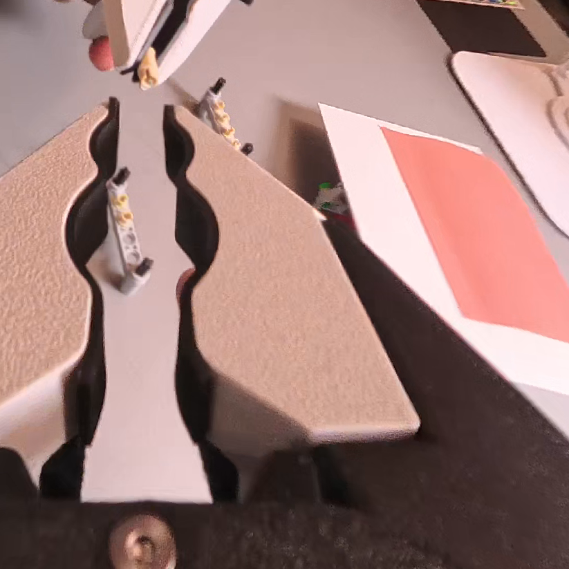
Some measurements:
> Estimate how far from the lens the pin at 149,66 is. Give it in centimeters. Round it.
Approximately 14 centimeters.
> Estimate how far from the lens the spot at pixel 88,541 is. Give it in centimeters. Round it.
Approximately 5 centimeters.
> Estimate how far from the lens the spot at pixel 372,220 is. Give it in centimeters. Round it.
Approximately 27 centimeters.
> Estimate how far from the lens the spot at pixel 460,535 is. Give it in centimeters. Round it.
Approximately 7 centimeters.
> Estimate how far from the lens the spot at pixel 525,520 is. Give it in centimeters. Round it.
Approximately 7 centimeters.
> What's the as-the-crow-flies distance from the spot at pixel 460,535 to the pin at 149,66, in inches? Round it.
Approximately 5 inches.
